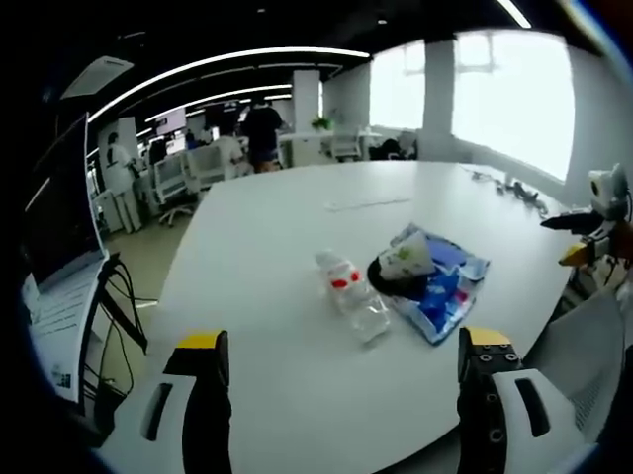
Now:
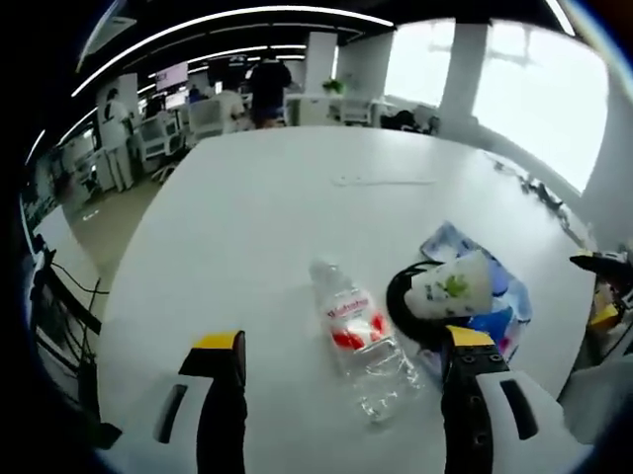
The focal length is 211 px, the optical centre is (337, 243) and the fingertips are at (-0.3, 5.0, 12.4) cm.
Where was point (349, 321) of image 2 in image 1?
[340, 275]
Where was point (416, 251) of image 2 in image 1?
[388, 246]
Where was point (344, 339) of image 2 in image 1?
[337, 284]
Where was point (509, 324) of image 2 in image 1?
[460, 280]
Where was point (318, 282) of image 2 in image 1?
[321, 262]
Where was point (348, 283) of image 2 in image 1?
[339, 260]
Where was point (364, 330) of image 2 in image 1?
[349, 280]
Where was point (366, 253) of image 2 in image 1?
[353, 250]
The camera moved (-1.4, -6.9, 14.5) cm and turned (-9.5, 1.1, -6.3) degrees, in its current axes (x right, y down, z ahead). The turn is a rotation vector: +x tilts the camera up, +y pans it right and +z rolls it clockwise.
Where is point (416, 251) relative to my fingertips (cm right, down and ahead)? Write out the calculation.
In image 1: (388, 246)
Lens distortion: small
With the camera's turn undone = (388, 246) rotated by (9.5, -1.1, 6.3) degrees = (385, 216)
Shift in y = 216 − 251 = -35 px
Pixels from centre = 216 − 243 = -27 px
Depth = (focal length × move down − pixels from centre × move ahead) ÷ shift = (211 × (-6.9) − (-27) × 14.5) ÷ (-35) = (-1455.9 − (-391.5)) ÷ (-35) = -1064.4 ÷ (-35) = 30.4 cm
Right of the camera ≈ 12.0 cm
Down from the camera ≈ 1.2 cm
From the fingertips = (right, down, depth) − fingertips = (12.0, 1.2, 30.4) − (-0.3, 5.0, 12.4) = (12.3, -3.8, 18.0) cm
Between the fingers? no
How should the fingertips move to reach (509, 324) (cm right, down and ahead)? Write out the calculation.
In image 1: (460, 280)
Lens distortion: too large to triangulate
Estimated depth ≈ 18.8 cm
Right of the camera ≈ 22.3 cm
Down from the camera ≈ 10.5 cm
From the fingertips = (right, down, depth) − fingertips = (22.3, 10.5, 18.8) − (-0.3, 5.0, 12.4) = (22.6, 5.5, 6.4) cm
Between the fingers? no
